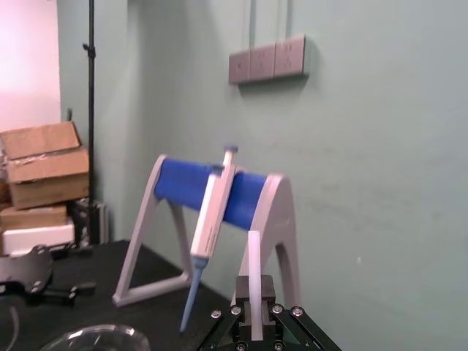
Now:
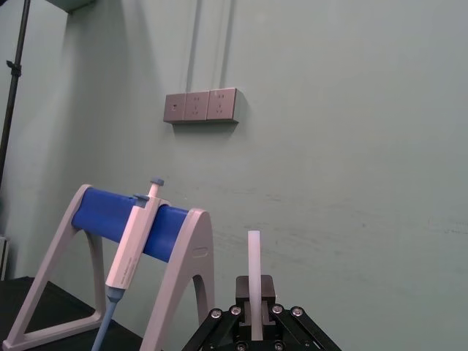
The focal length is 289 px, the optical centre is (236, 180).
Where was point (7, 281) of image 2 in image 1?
[110, 244]
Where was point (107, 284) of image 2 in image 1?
[191, 251]
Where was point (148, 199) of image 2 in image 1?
[223, 167]
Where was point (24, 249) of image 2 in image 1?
[119, 214]
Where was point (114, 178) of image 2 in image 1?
[187, 145]
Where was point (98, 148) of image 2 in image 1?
[169, 118]
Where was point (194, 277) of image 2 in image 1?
[276, 246]
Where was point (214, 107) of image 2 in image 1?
[282, 61]
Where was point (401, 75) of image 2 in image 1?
out of view
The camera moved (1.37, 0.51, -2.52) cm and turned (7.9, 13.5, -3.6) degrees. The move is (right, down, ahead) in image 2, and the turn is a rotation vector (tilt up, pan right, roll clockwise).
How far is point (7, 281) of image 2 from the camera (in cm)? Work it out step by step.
Same point in image 1: (110, 244)
Lens distortion: small
Corrected for the turn = (110, 244) rotated by (-7.9, -13.5, 3.6) degrees = (3, 289)
Disparity in y = 289 - 281 = 8 px, too small to triangulate
Depth by eye ~ 69.0 cm
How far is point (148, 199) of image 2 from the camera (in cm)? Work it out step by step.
Same point in image 1: (223, 167)
Lens distortion: small
Corrected for the turn = (223, 167) rotated by (-7.9, -13.5, 3.6) degrees = (152, 204)
Disparity in y = 204 - 199 = 5 px, too small to triangulate
Depth by eye ~ 37.2 cm
